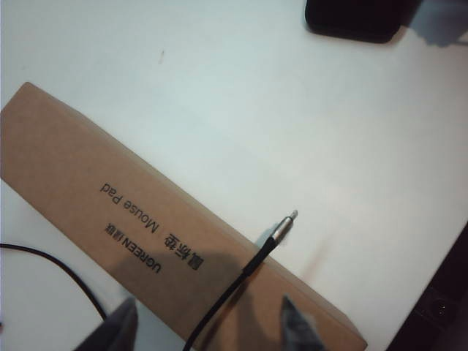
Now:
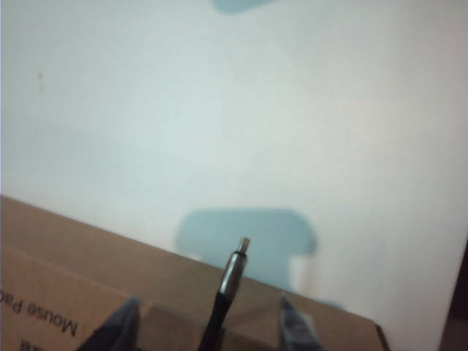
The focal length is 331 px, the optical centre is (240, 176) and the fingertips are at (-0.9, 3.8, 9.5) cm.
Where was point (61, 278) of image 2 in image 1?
[159, 191]
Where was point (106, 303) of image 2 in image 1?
[186, 219]
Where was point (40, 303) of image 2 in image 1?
[136, 202]
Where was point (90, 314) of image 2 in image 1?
[172, 221]
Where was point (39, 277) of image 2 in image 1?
[143, 184]
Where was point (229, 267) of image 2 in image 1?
[282, 224]
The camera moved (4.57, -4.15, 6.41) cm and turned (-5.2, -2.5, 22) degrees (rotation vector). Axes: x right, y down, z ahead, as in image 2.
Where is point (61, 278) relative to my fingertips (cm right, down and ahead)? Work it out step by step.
Match in image 1: (159, 191)
Lens distortion: small
Without the rotation = (159, 191) rotated by (5.2, 2.5, -22) degrees = (180, 188)
Shift in x = 180 − 61 = 119 px
Pixels from centre = 180 − 240 = -60 px
Depth = (focal length × move right − pixels from centre × move ahead) ÷ shift = (331 × 4.57 − (-60) × 6.41) ÷ 119 = (1512.67 − (-384.6)) ÷ 119 = 1897.27 ÷ 119 = 15.9 cm
Right of the camera = (x − centre x) × depth ÷ focal length = (61 − 240) × 15.9 ÷ 331 = -8.6 cm
Down from the camera = (y − centre y) × depth ÷ focal length = (278 − 176) × 15.9 ÷ 331 = 4.9 cm
From the fingertips = (right, down, depth) − fingertips = (-8.6, 4.9, 15.9) − (-0.9, 3.8, 9.5) = (-7.7, 1.1, 6.4) cm
Would the fingertips close on that exact spot? no
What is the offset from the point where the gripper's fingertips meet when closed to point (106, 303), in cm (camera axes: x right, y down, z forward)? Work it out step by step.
Match in image 1: (186, 219)
Lens distortion: small
Without the rotation = (186, 219) rotated by (5.2, 2.5, -22) degrees = (215, 203)
Shift in x = 215 − 106 = 109 px
Pixels from centre = 215 − 240 = -25 px
Depth = (focal length × move right − pixels from centre × move ahead) ÷ shift = (331 × 4.57 − (-25) × 6.41) ÷ 109 = (1512.67 − (-160.25)) ÷ 109 = 1672.92 ÷ 109 = 15.3 cm
Right of the camera = (x − centre x) × depth ÷ focal length = (106 − 240) × 15.3 ÷ 331 = -6.2 cm
Down from the camera = (y − centre y) × depth ÷ focal length = (303 − 176) × 15.3 ÷ 331 = 5.9 cm
From the fingertips = (right, down, depth) − fingertips = (-6.2, 5.9, 15.3) − (-0.9, 3.8, 9.5) = (-5.3, 2.1, 5.8) cm
Would the fingertips close on that exact spot? no
